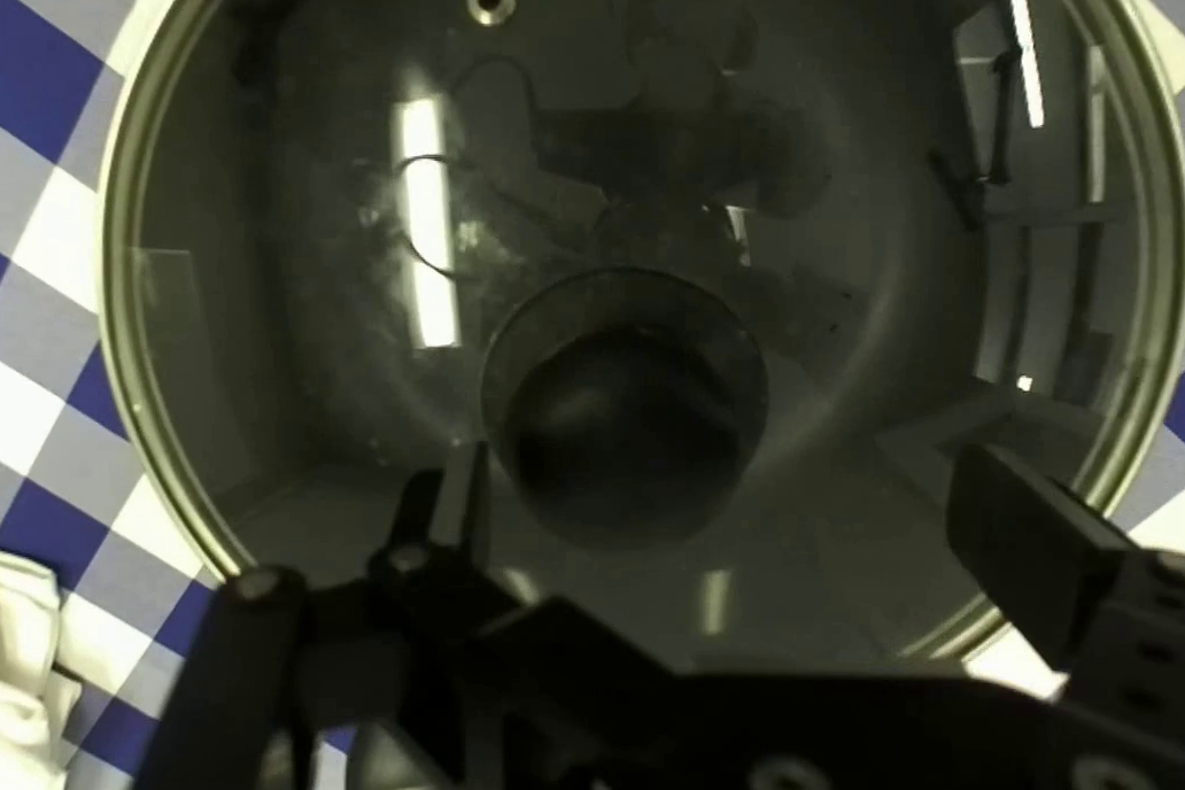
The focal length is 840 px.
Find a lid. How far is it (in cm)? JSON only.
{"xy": [707, 229], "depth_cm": 28.5}
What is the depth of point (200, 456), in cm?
23.0
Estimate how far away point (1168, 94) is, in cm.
16.4
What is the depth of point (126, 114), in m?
0.184
